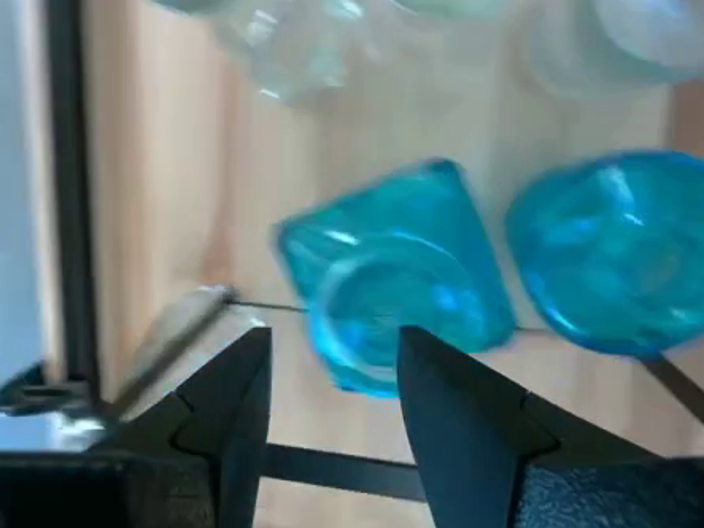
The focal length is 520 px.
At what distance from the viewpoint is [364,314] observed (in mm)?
160

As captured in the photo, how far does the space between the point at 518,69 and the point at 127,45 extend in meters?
0.220

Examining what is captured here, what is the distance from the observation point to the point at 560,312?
0.180 metres

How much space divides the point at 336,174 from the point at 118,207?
15.5 cm

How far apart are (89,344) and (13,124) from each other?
1158 millimetres

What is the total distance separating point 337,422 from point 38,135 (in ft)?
0.868

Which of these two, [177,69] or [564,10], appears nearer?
[564,10]

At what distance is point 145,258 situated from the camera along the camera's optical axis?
1.063 feet

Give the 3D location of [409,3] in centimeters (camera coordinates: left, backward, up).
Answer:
(-2.6, -23.8, 11.9)

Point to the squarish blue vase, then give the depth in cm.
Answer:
(394,274), 15.8 cm

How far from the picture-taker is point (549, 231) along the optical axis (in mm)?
178

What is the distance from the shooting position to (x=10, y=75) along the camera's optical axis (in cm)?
116.4

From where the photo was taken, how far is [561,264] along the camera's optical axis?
0.569 ft

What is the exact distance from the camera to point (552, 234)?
0.579 ft

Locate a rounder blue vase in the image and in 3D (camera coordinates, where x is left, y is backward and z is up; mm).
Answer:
[631,250], at (-84, -165, 4)

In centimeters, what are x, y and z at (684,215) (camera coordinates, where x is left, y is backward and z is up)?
(-9.9, -16.5, 1.5)

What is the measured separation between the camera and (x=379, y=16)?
24.0cm

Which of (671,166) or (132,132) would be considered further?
(132,132)

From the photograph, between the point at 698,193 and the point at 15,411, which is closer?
the point at 698,193
